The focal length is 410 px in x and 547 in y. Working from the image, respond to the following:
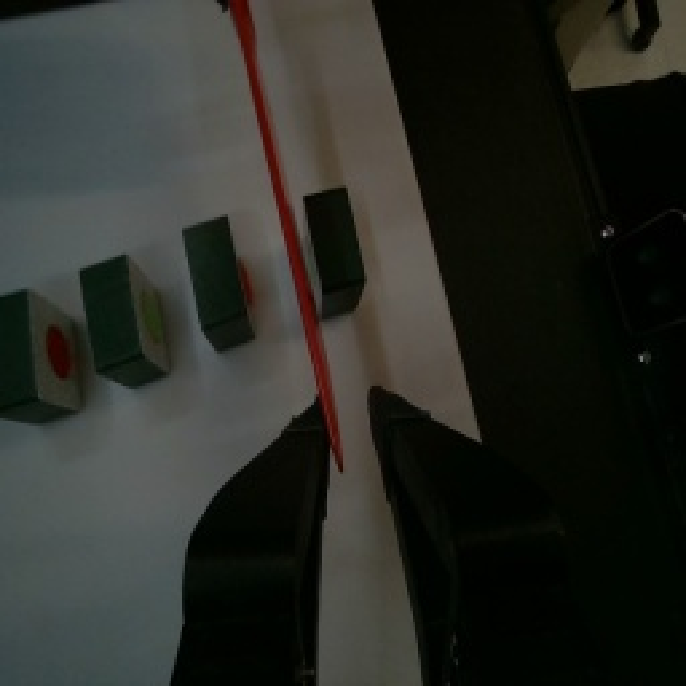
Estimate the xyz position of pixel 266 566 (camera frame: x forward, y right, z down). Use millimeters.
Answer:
(71, -13, 29)

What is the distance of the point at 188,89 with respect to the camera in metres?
0.207

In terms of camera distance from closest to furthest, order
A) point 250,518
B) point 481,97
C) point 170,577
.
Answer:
point 250,518 < point 170,577 < point 481,97

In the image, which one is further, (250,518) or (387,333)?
(387,333)

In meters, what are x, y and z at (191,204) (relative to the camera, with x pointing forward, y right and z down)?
(0.194, -0.073, -0.049)

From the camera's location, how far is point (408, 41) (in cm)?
22.0

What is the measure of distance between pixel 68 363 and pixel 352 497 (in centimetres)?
12.4

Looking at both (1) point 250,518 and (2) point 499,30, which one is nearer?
(1) point 250,518

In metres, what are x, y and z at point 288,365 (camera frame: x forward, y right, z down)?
(0.183, -0.025, 0.007)

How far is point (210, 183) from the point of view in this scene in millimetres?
197

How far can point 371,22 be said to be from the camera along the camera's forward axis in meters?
0.221

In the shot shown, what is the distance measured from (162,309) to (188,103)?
82mm

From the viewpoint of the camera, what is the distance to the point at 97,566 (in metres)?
0.163

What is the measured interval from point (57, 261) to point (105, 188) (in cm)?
3.3

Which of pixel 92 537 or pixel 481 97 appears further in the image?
pixel 481 97

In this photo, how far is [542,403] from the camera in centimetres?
18.4

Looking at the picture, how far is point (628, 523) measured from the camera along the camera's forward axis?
176 mm

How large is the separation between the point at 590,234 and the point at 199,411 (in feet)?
0.637

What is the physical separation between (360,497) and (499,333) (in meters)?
0.085

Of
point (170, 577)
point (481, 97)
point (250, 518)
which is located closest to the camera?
point (250, 518)

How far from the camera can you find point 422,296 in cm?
19.2

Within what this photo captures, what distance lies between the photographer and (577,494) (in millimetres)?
177

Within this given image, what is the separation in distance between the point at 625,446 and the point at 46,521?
247mm
